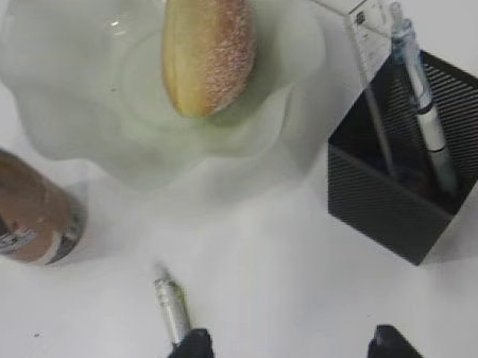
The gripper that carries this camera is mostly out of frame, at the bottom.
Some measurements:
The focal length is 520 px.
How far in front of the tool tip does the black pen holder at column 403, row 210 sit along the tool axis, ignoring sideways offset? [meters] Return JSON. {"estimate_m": 0.151}
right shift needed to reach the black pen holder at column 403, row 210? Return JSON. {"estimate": true}
